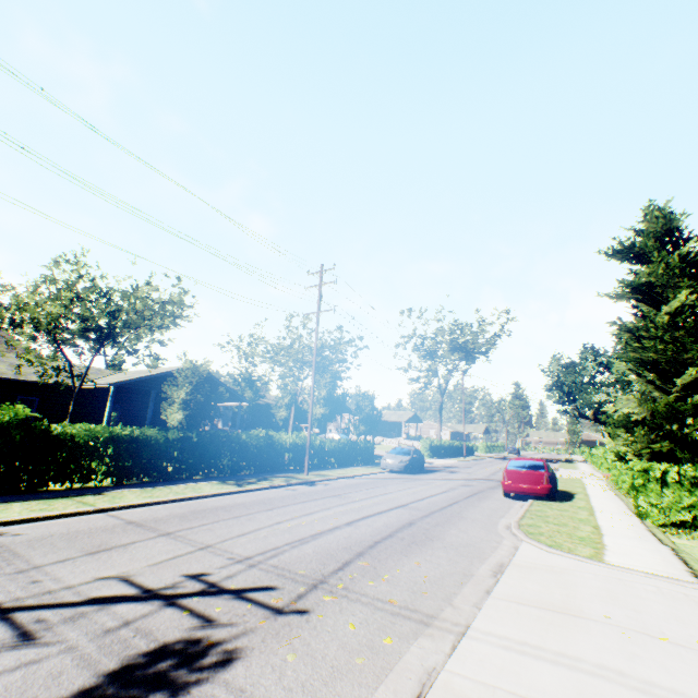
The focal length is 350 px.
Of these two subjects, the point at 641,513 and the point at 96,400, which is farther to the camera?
the point at 96,400

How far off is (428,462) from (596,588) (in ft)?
93.2

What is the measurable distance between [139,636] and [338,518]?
244 inches

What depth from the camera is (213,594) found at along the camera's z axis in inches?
188

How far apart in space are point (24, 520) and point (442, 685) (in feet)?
30.2

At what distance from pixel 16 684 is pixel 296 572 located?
343 cm

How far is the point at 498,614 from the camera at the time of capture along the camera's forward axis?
4.56 m

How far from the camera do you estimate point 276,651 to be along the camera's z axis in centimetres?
360

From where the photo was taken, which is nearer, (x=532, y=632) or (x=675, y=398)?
(x=532, y=632)

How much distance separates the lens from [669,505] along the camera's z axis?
1027 cm

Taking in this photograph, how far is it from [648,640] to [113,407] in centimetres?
4098

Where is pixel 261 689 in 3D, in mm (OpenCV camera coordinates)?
(-767, 2979, 3051)

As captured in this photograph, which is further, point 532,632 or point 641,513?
point 641,513

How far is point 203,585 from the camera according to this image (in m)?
5.05

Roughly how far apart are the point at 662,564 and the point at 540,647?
4998 mm

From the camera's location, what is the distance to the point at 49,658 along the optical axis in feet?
10.9

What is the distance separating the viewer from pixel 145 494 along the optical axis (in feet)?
35.8

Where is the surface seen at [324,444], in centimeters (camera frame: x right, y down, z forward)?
(-165, 642, 2348)

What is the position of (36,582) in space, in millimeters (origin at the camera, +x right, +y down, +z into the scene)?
(-4358, 3263, 4867)

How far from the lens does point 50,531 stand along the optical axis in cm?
718

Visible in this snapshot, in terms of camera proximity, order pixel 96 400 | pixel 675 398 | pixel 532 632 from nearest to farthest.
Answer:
pixel 532 632 → pixel 675 398 → pixel 96 400

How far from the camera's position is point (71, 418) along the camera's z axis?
1584 cm

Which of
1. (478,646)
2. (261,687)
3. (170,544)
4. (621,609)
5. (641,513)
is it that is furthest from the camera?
(641,513)
